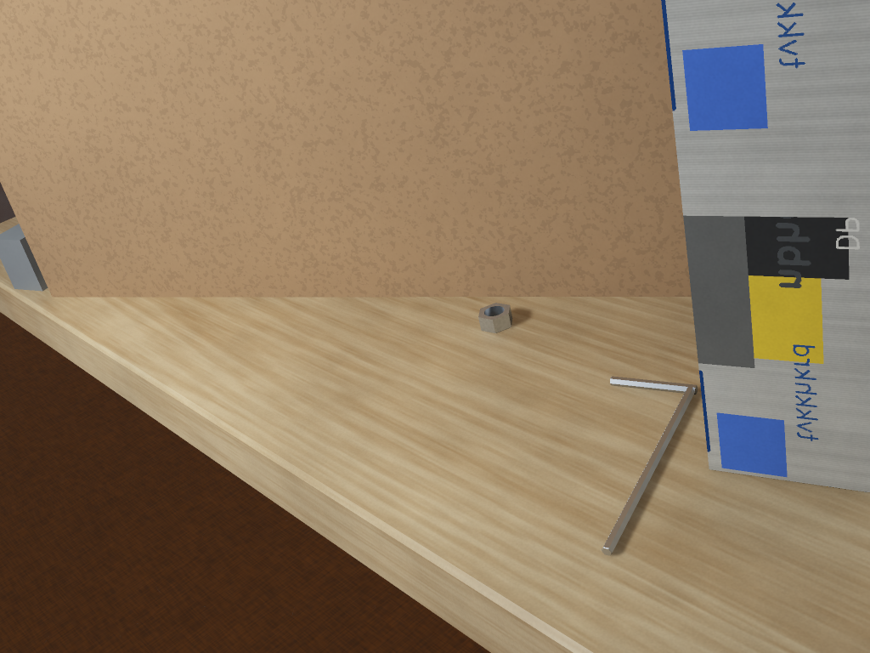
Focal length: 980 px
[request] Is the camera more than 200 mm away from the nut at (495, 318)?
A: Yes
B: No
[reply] A
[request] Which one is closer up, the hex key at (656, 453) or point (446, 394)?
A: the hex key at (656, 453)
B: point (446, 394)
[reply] A
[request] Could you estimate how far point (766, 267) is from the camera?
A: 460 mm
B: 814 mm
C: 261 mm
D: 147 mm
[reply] C
